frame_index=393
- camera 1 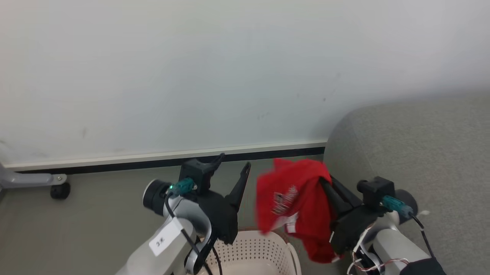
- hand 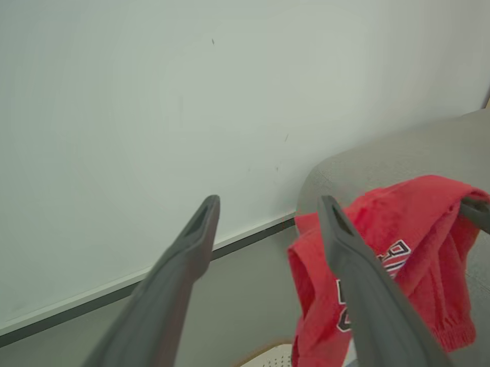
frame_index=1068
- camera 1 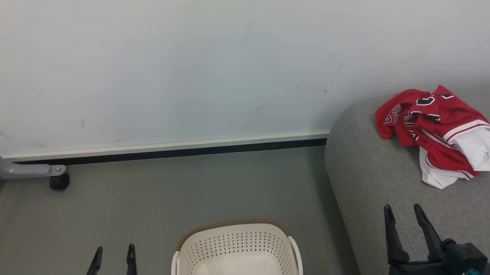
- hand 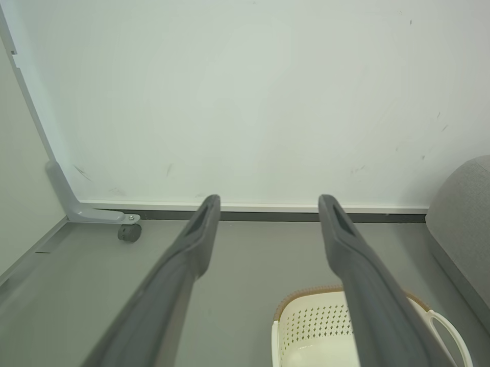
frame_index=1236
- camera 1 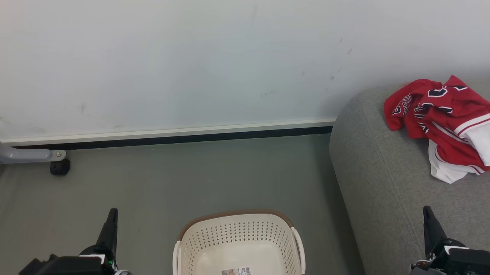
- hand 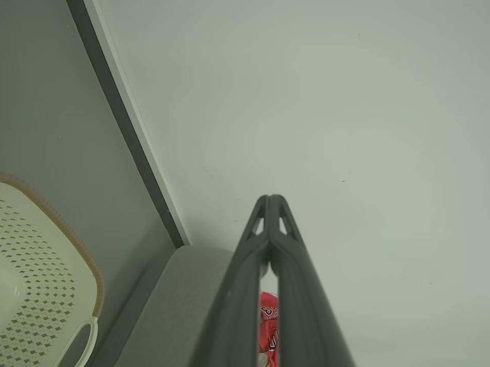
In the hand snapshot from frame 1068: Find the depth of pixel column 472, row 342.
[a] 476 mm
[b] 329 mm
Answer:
a
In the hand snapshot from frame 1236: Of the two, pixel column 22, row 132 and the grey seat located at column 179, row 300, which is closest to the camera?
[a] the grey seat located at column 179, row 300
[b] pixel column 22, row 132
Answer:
b
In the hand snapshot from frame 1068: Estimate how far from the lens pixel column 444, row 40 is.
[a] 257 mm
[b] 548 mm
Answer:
b
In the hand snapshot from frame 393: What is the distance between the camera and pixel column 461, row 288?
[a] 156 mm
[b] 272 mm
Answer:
a
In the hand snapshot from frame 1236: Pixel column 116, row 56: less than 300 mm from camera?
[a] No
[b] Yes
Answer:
a
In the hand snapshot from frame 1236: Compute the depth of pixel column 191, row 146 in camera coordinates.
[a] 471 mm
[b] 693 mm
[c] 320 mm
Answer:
b
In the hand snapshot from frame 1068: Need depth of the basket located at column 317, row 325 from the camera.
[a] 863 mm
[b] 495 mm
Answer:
b
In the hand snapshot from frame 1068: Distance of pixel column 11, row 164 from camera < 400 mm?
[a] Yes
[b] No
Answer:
b
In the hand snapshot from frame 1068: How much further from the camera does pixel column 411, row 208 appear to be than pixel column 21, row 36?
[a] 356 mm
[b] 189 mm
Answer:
b
